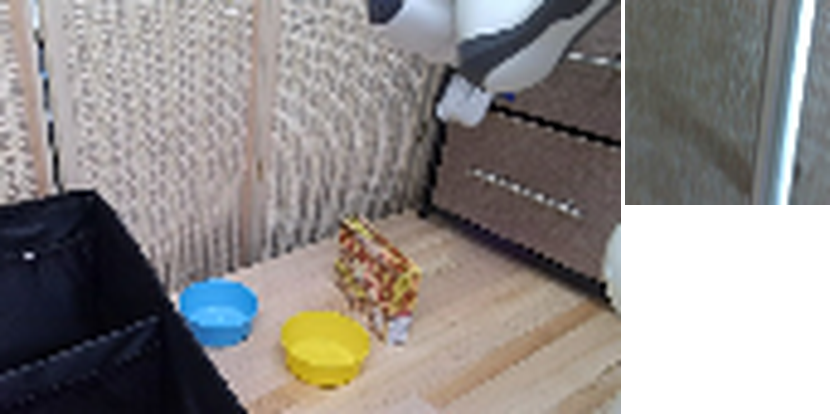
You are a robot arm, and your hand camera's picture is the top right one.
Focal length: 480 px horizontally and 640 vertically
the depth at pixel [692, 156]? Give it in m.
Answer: 0.181 m
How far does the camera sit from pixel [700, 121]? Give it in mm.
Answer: 173 mm
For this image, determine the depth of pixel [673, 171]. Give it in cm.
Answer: 18.7 cm
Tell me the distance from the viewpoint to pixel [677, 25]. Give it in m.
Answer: 0.159 m
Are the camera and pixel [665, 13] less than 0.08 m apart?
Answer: No
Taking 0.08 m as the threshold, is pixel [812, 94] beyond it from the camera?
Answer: Yes
